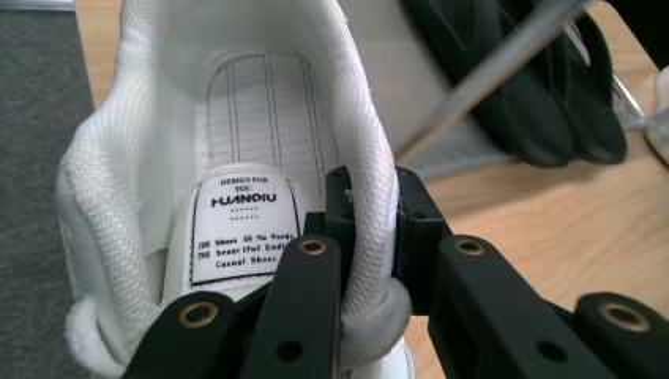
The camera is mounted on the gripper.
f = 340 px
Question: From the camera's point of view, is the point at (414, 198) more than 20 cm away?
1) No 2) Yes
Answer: 1) No

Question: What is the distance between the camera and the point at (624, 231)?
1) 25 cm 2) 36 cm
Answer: 2) 36 cm

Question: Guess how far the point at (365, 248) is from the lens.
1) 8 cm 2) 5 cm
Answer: 1) 8 cm

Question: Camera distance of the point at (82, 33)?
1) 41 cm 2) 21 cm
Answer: 2) 21 cm

